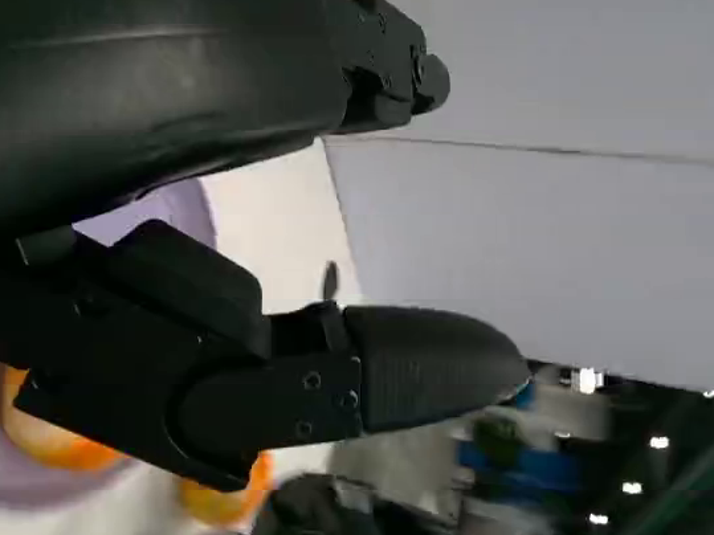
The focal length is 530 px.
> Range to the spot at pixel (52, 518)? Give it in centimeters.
26.1 cm
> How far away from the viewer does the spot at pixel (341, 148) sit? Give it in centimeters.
54.7 cm
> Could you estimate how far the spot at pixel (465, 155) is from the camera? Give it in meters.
0.500 m
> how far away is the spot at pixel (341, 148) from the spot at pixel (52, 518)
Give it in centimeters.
40.5 cm
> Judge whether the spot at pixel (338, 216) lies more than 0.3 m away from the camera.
yes
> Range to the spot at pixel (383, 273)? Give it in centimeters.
66.7 cm
